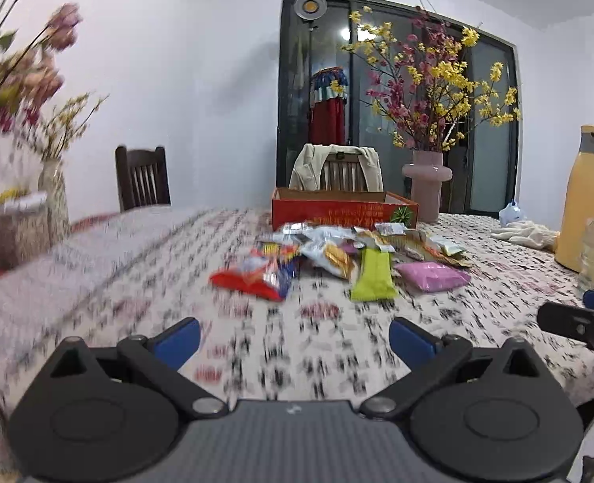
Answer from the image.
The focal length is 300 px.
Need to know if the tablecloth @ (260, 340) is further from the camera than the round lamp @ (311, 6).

no

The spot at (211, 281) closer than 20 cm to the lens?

no

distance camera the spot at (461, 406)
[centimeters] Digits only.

5.2

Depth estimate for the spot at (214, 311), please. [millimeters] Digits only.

292

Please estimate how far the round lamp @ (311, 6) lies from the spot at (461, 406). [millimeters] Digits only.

1932

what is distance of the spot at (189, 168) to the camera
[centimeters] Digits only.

173.6

